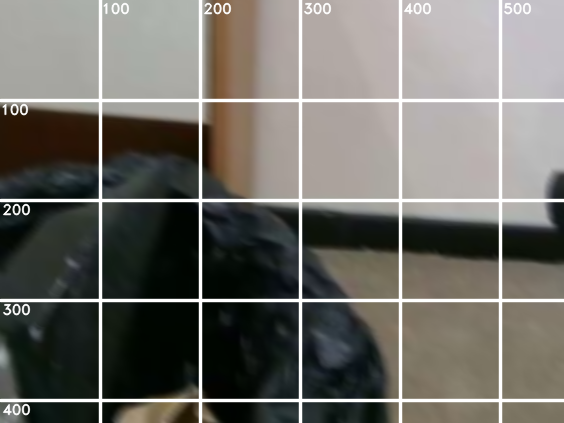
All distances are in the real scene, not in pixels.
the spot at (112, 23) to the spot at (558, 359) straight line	62 centimetres.
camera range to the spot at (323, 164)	74 centimetres.
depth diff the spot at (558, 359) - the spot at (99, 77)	28 centimetres.
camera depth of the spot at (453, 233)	77 centimetres.
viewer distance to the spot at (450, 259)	77 centimetres.
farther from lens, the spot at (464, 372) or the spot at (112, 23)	The spot at (464, 372).
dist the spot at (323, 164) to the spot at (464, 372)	30 centimetres.
